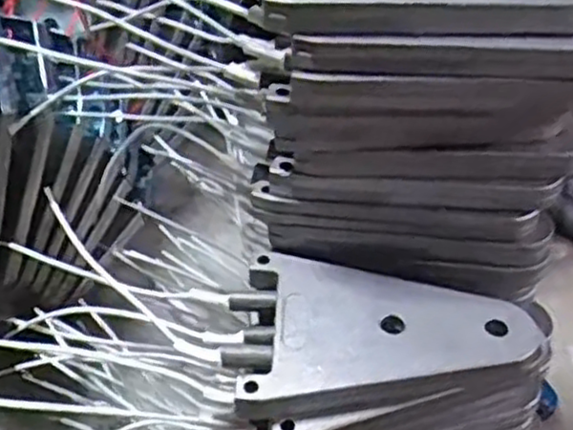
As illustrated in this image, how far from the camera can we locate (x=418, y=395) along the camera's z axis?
0.833ft

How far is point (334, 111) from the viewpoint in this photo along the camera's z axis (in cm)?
24.9

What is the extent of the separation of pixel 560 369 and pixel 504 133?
0.702 ft

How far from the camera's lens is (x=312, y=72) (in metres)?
0.24

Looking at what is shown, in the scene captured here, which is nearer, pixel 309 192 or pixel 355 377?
pixel 355 377

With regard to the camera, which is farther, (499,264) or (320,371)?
(499,264)

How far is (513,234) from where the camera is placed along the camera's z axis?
0.28m

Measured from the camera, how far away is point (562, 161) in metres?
0.27

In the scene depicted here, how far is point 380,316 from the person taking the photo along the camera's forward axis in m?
0.27

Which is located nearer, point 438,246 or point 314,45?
point 314,45

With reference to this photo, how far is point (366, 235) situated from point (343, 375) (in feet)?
0.19

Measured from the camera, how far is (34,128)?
0.36 meters

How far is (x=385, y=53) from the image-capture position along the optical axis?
238 millimetres

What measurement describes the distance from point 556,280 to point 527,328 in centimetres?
23.5

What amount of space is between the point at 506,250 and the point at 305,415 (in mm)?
100

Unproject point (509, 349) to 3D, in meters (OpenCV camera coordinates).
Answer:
(0.077, 0.046, 0.258)

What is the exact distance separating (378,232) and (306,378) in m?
0.07

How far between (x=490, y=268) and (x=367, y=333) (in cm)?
6.0

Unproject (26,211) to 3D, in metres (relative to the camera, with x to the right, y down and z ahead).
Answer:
(-0.130, -0.002, 0.371)

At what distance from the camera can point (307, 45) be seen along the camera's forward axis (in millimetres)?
236

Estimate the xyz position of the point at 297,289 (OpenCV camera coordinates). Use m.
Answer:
(0.004, 0.028, 0.278)
